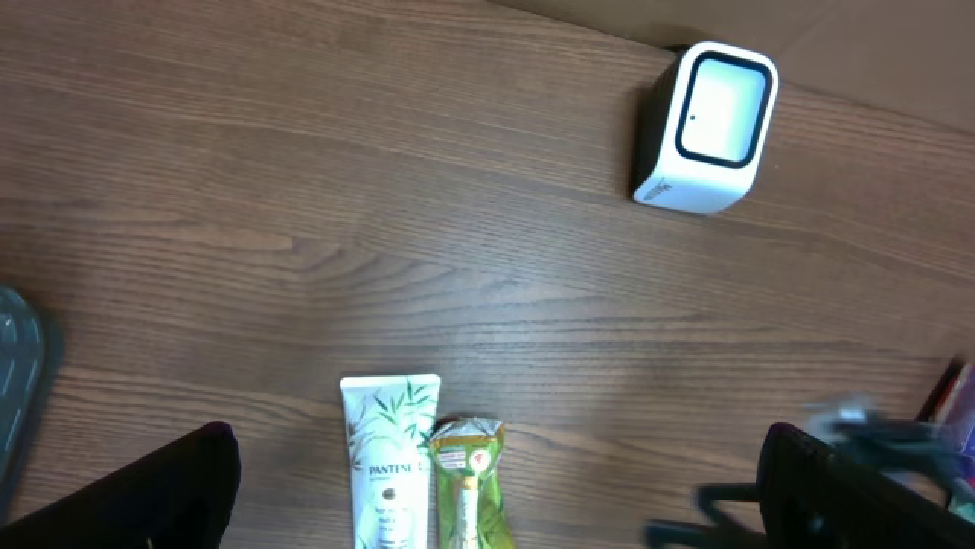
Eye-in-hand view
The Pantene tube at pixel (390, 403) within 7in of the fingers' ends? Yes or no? no
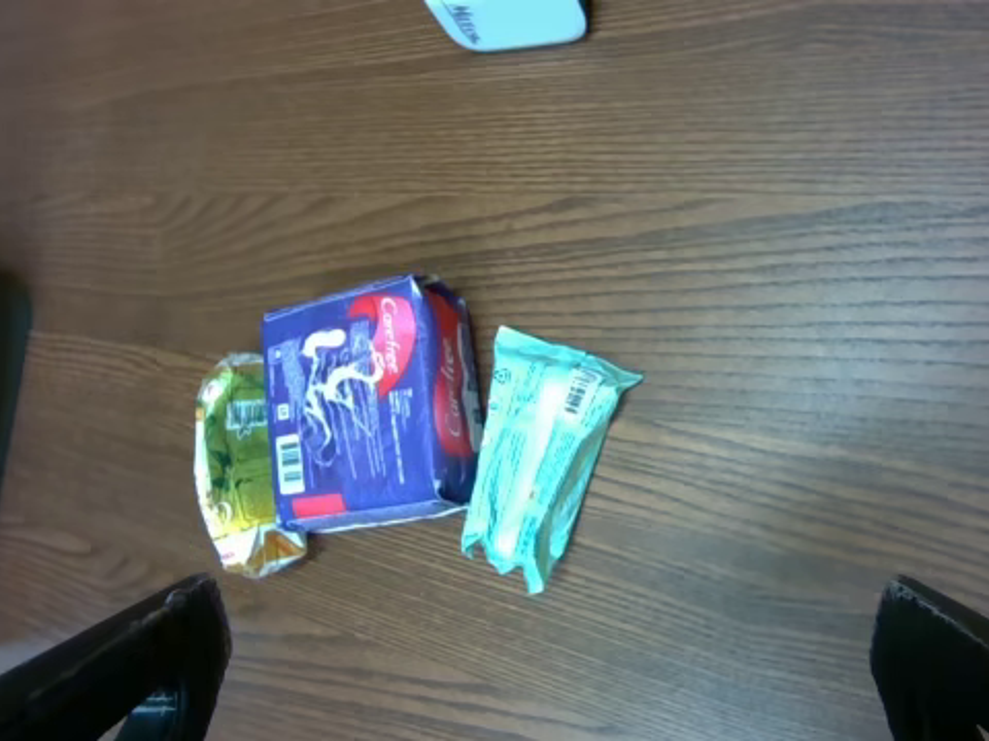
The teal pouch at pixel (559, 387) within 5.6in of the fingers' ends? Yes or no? no
